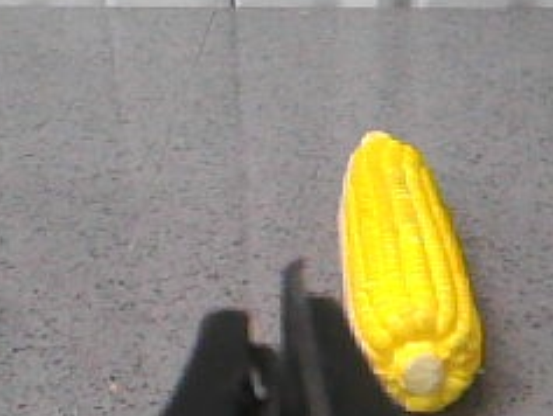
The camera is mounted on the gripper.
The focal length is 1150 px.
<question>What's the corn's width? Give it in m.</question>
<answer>0.046 m</answer>
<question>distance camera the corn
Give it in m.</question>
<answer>0.410 m</answer>
